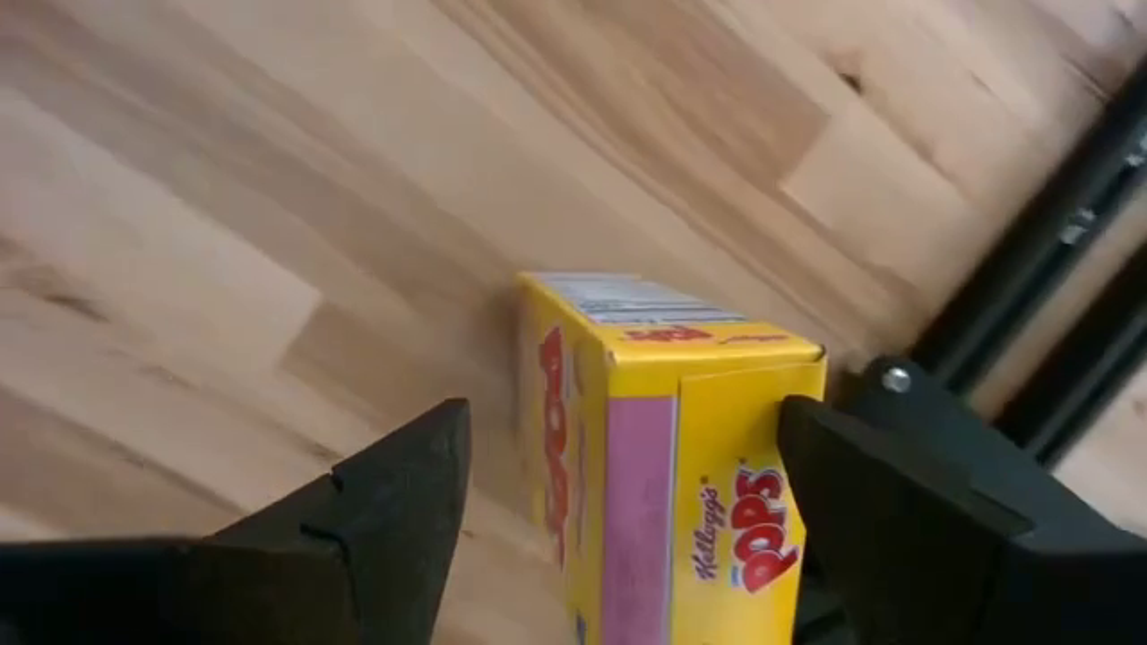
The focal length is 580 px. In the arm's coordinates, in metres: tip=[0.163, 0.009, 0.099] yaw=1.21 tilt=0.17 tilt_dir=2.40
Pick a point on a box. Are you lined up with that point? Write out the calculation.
Box: pixel (658, 377)
Going straight down, the gripper lands at: (638, 422)
Offset right in the picture ≈ 0.003 m
Offset up in the picture ≈ 0.010 m
Picture right, in the arm's axes = (cos(yaw), sin(yaw)) = (cos(1.21), sin(1.21)) = (0.353, 0.936)
Picture up, in the arm's axes = (-sin(yaw), cos(yaw)) = (-0.936, 0.353)
Move = offset right × picture right + offset up × picture up = 0.003 × (0.353, 0.936) + 0.010 × (-0.936, 0.353) = (-0.008, 0.006) m
Goal = tip + move = (0.163, 0.009) + (-0.008, 0.006) = (0.155, 0.015) m
Distance to move = √((-0.008)² + 0.006²) = 0.010 m
Lined up (within 0.02 m)? 0.010 < 0.02, so yes
